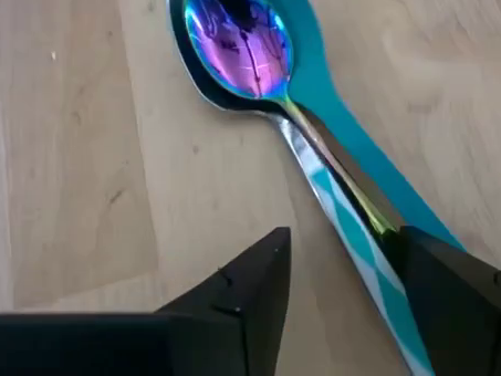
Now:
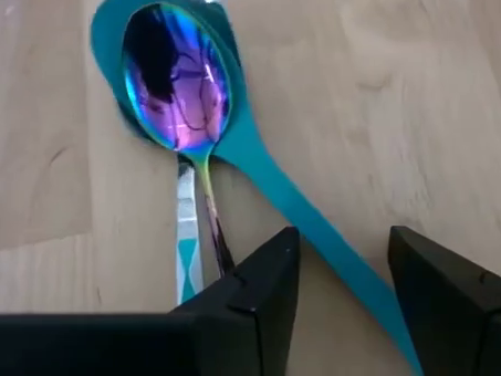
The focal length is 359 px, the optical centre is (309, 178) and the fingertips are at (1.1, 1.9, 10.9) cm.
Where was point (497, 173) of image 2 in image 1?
out of view
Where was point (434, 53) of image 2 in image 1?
[477, 71]
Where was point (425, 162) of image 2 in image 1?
[481, 178]
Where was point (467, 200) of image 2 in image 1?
out of view
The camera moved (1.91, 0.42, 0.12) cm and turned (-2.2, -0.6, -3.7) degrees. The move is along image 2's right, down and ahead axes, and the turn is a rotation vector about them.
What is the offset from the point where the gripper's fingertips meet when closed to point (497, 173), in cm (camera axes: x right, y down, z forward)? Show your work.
Match in image 1: out of view, so can't triangulate
Depth ≈ 10.7 cm
Right of the camera = (x - centre x) · depth / focal length = (497 - 309) · 10.7 / 359 = 5.6 cm
Down from the camera = (y - centre y) · depth / focal length = (173 - 178) · 10.7 / 359 = -0.1 cm
From the fingertips = (right, down, depth) - fingertips = (5.6, -0.1, 10.7) - (1.1, 1.9, 10.9) = (4.5, -2.0, -0.2) cm
Between the fingers? no
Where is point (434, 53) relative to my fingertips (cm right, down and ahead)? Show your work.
Match in image 1: (477, 71)
Lens distortion: small
Without the rotation = (477, 71) rotated by (2.2, 0.6, 3.7) degrees = (491, 67)
Disparity in x = 491 - 434 = 57 px
Pixels from centre = 491 - 309 = 182 px
Depth = (focal length · move right - pixels from centre · move ahead) / disparity = (359 · 1.91 - 182 · 0.12) / 57 = (685.69 - 21.84) / 57 = 663.85 / 57 = 11.6 cm
Right of the camera = (x - centre x) · depth / focal length = (434 - 309) · 11.6 / 359 = 4.0 cm
Down from the camera = (y - centre y) · depth / focal length = (53 - 178) · 11.6 / 359 = -4.0 cm
From the fingertips = (right, down, depth) - fingertips = (4.0, -4.0, 11.6) - (1.1, 1.9, 10.9) = (2.9, -5.9, 0.7) cm
Between the fingers? no
